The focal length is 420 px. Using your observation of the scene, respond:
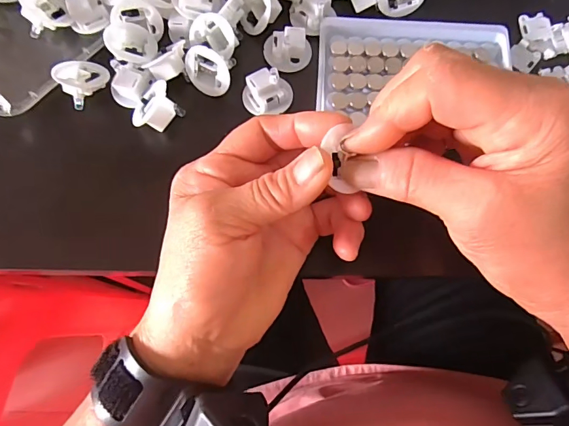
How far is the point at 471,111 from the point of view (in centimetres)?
15.2

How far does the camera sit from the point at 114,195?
27.8 centimetres

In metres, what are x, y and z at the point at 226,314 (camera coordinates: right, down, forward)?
(-0.027, 0.048, 0.198)

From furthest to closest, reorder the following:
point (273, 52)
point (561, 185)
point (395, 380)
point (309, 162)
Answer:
point (395, 380) → point (273, 52) → point (309, 162) → point (561, 185)

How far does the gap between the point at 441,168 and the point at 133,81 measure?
20.5cm

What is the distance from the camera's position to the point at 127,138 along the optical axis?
28.5 cm

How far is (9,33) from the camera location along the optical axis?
31.5 cm

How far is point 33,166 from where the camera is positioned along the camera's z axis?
0.282 meters

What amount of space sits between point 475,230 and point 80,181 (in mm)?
241

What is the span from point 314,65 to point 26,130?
204mm

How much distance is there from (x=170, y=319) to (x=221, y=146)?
0.290 feet

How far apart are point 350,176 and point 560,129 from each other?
0.085 meters

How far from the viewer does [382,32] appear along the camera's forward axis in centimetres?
29.5

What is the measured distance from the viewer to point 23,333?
1.873ft

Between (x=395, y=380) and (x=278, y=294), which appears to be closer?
(x=278, y=294)

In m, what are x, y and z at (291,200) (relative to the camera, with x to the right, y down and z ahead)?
(0.003, -0.006, 0.192)

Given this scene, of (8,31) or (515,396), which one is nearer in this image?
(515,396)

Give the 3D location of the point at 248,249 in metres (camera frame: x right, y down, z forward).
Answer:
(-0.017, 0.017, 0.196)

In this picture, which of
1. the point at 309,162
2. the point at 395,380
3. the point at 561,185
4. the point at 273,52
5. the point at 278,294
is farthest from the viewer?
the point at 395,380

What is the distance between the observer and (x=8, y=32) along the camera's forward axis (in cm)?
31.4

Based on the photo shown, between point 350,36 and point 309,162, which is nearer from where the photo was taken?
point 309,162

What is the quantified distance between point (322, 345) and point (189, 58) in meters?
0.356

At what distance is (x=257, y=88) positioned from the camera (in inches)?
10.64
